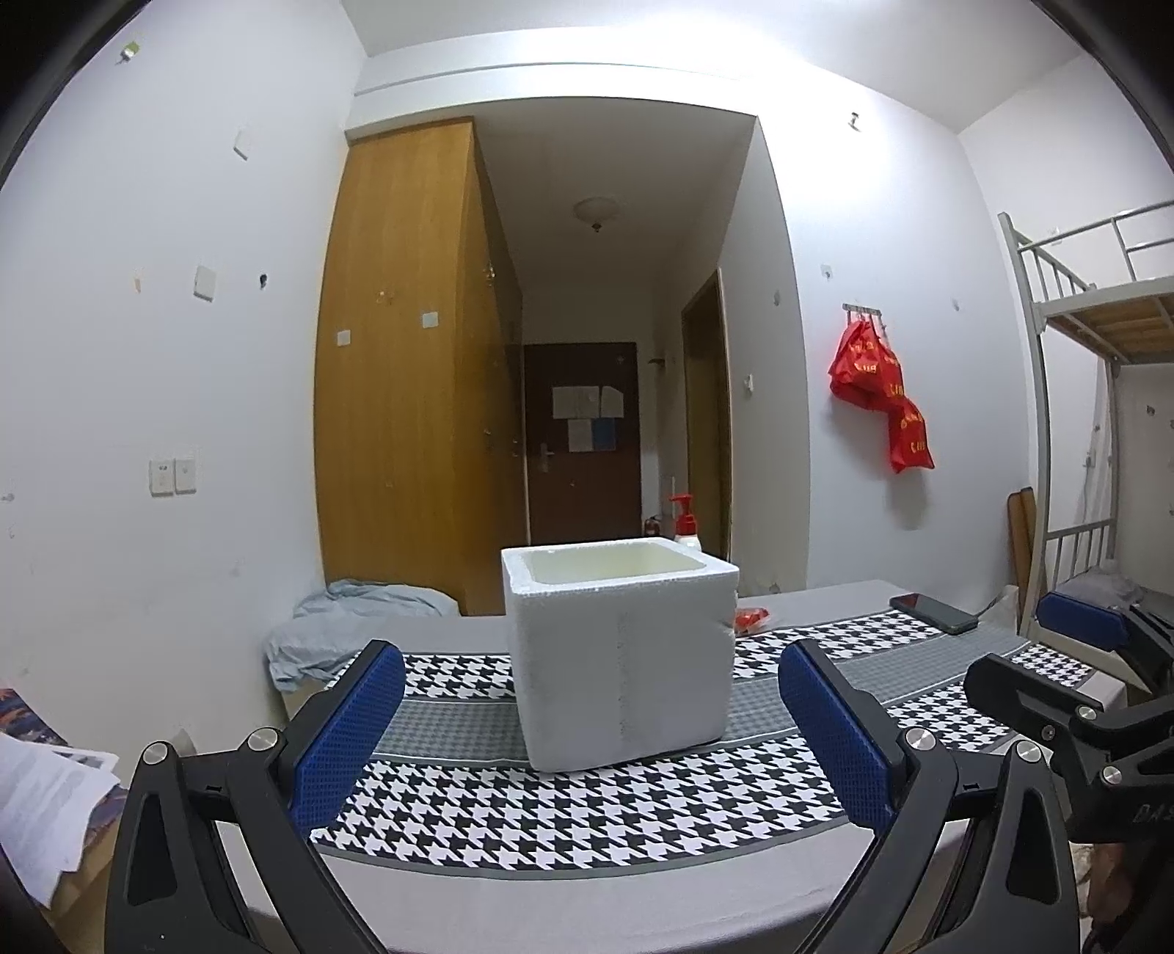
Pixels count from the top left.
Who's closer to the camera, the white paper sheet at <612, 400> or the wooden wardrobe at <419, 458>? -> the wooden wardrobe
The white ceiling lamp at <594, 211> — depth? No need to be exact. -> approx. 237 centimetres
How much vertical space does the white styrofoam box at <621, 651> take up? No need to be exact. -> approx. 16 centimetres
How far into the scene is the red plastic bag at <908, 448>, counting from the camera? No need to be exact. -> approx. 142 centimetres
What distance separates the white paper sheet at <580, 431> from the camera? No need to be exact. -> approx. 407 centimetres
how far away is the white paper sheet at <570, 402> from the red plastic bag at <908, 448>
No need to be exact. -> approx. 307 centimetres
